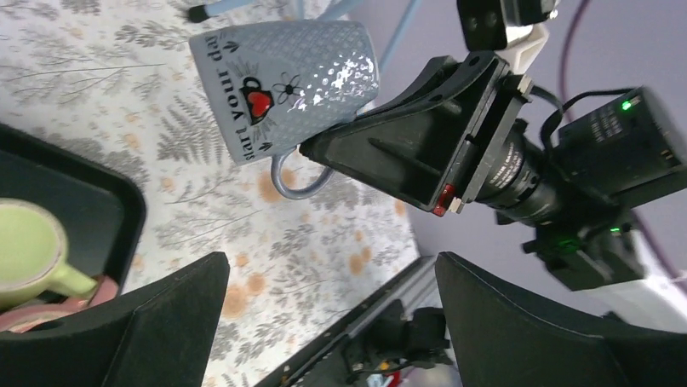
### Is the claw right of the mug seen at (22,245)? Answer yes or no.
yes

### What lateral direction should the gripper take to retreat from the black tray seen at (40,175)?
right

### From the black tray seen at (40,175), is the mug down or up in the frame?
down

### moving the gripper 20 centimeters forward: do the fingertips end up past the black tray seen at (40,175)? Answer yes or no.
yes

